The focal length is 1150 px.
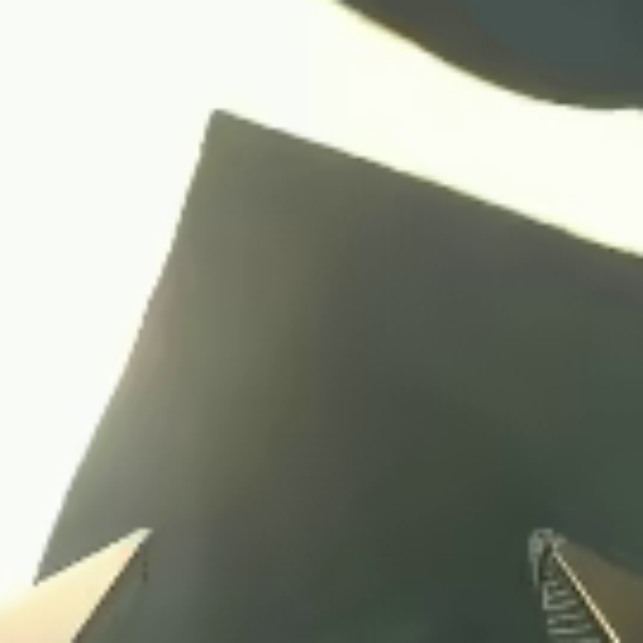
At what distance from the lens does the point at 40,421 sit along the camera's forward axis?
29.2cm

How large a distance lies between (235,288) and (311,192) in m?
0.033

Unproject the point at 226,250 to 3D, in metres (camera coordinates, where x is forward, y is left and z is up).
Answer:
(0.300, 0.025, 0.019)

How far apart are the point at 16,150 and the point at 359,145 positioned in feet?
0.292

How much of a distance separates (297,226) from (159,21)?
0.205ft

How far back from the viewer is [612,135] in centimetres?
33.3

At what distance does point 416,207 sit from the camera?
0.315m

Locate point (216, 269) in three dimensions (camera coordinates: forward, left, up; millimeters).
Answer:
(300, 27, 14)

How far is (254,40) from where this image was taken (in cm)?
29.6

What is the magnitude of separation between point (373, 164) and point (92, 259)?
0.079 metres

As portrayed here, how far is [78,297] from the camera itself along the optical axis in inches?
11.47

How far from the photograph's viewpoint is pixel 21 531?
0.294 m

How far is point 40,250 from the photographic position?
0.288m

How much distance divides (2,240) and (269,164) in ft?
0.232

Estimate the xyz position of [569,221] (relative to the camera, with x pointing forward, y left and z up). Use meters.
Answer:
(0.332, -0.071, 0.029)

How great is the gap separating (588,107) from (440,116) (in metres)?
0.046

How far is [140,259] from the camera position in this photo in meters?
0.294

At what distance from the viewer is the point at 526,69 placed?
32.1 centimetres
